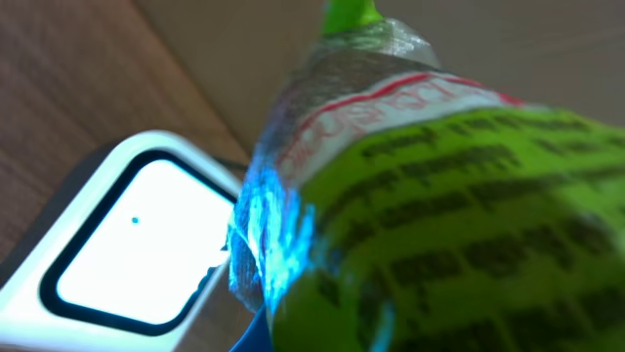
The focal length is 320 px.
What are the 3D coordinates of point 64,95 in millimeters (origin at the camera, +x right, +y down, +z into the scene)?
(-155, -50, 199)

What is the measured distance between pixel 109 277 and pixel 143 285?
16mm

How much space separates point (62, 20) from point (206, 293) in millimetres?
197

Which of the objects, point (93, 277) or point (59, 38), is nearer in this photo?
point (93, 277)

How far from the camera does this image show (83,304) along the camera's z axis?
0.140 meters

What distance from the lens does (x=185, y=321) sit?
177mm

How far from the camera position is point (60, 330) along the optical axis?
136 millimetres

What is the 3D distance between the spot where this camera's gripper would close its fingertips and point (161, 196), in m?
0.099

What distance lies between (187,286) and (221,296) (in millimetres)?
113

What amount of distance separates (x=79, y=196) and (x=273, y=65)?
148 mm

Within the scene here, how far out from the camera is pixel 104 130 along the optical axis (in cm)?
21.6

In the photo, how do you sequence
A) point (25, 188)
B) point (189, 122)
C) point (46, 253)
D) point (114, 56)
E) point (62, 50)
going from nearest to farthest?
point (46, 253) < point (25, 188) < point (62, 50) < point (114, 56) < point (189, 122)

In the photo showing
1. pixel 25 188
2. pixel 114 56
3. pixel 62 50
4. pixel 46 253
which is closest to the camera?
pixel 46 253

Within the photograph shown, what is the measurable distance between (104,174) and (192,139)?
0.445 feet

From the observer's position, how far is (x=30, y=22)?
0.189 meters

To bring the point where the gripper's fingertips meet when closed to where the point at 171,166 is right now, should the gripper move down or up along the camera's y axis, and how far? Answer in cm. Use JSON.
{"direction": "up", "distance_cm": 3.9}

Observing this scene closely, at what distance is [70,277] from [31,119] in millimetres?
110

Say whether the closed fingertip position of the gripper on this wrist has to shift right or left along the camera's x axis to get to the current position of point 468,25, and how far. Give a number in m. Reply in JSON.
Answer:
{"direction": "right", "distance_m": 0.081}

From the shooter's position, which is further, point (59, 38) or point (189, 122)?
point (189, 122)

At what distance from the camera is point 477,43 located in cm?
16.5

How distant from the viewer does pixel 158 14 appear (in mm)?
238

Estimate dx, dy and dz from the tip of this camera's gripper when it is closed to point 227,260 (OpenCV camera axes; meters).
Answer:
(-0.050, 0.017, 0.096)

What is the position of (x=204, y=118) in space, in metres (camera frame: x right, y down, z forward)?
(-0.094, -0.050, 0.283)

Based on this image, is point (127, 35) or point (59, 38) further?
point (127, 35)

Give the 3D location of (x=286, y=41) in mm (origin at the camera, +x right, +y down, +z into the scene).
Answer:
(-15, -89, 212)

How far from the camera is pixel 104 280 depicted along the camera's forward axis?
0.473 ft

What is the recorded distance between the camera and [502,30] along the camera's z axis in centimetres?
15.6
